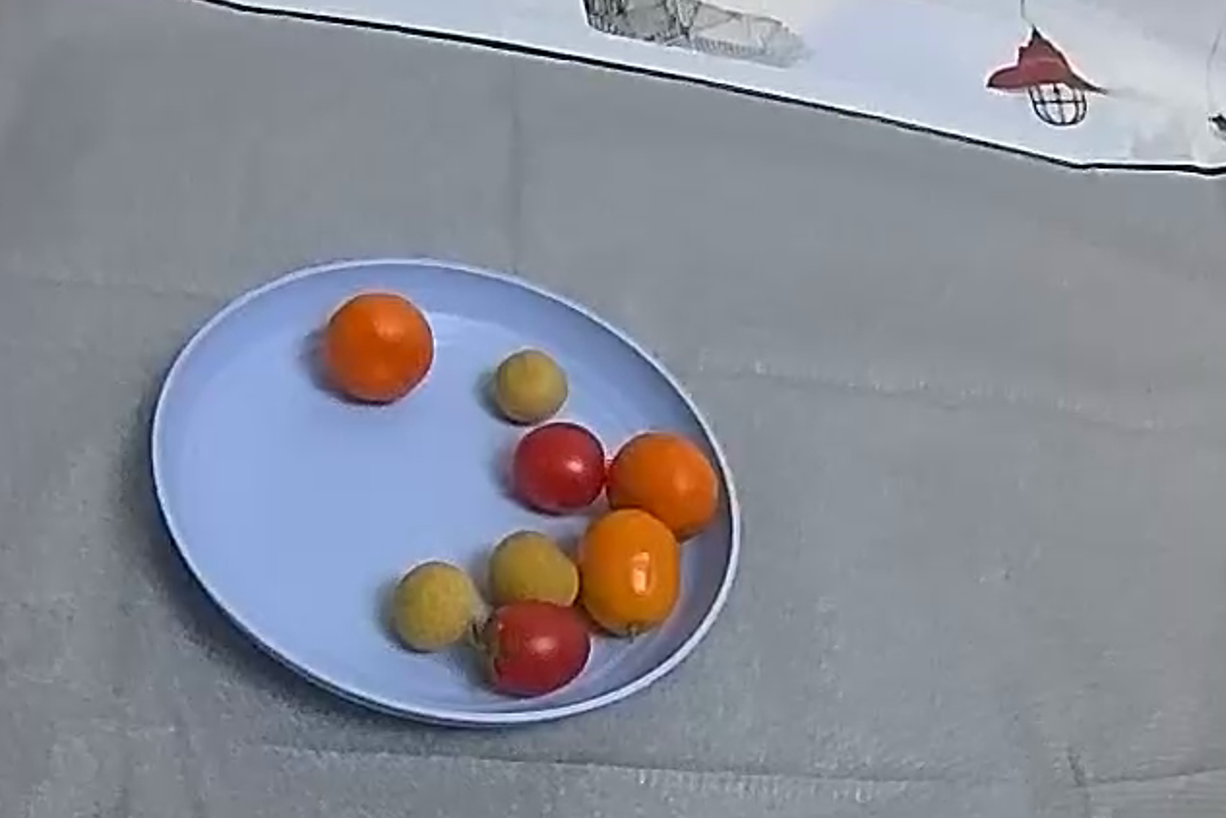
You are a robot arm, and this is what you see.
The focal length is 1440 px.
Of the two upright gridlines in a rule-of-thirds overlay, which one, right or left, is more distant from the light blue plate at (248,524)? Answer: right
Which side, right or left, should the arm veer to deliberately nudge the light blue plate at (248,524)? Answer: left
